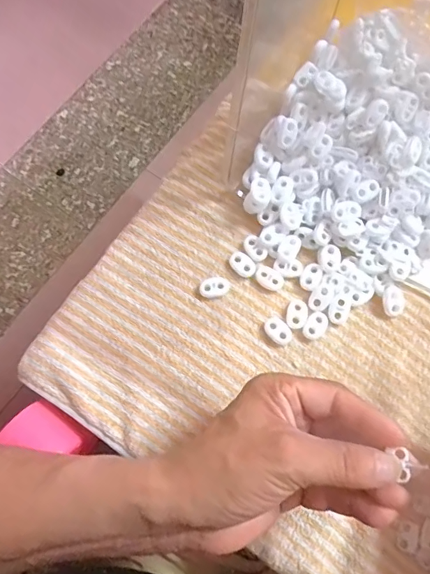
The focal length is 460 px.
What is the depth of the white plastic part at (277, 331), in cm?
34.5
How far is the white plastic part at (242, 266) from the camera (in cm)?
36.1
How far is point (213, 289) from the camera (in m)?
0.352
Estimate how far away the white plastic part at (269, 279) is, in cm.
35.7
